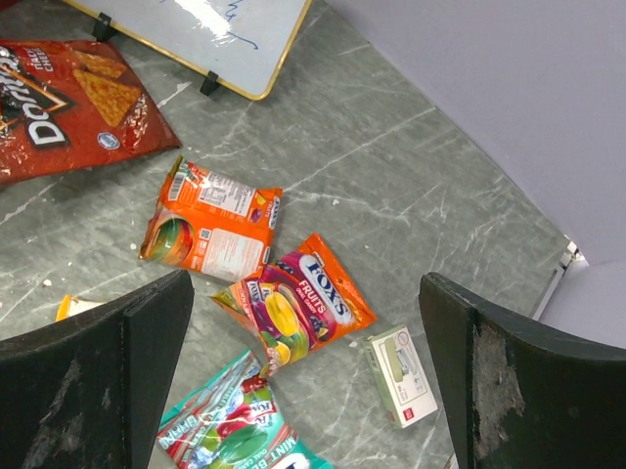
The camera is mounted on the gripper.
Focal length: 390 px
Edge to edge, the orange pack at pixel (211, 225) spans 14 cm.
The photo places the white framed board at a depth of 50 cm.
